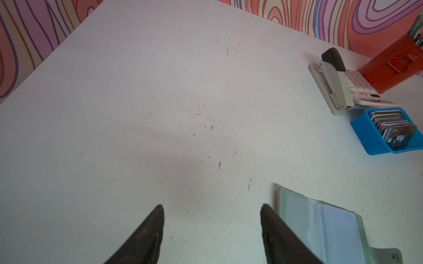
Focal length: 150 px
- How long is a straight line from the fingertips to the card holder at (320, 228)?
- 23.3 centimetres
